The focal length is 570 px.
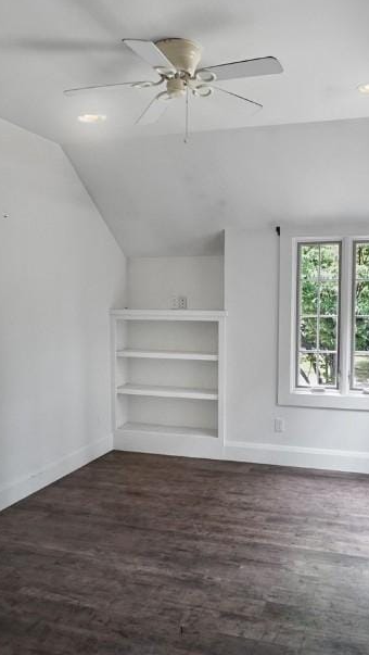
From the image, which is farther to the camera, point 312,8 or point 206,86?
point 206,86

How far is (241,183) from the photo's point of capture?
4591 mm

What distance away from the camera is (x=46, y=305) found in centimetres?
441

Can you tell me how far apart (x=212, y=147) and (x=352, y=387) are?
2297 millimetres

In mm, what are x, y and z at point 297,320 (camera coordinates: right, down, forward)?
(998, -56, 5035)

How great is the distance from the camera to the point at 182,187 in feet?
15.6

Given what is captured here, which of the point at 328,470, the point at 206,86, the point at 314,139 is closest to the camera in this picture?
the point at 206,86

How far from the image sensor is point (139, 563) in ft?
10.2

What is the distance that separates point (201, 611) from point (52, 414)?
7.41ft

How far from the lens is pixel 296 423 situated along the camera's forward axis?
4953mm

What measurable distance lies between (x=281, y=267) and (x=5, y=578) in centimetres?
319

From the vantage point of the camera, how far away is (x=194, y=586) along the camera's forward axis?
2860 millimetres

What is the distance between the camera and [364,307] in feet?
15.9

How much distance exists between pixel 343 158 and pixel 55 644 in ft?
11.6

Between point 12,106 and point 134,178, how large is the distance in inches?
53.3

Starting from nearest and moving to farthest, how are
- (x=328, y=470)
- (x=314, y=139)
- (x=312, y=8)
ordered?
1. (x=312, y=8)
2. (x=314, y=139)
3. (x=328, y=470)

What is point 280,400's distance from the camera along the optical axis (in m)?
4.96

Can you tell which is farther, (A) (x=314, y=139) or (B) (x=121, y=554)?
(A) (x=314, y=139)

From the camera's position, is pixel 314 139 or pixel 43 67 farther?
pixel 314 139

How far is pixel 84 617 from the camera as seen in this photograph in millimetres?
2574

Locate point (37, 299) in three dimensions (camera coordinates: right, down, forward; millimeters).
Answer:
(-1093, -209, 4295)

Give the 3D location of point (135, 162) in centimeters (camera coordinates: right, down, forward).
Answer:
(-39, -131, 459)

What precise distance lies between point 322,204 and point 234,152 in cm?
87
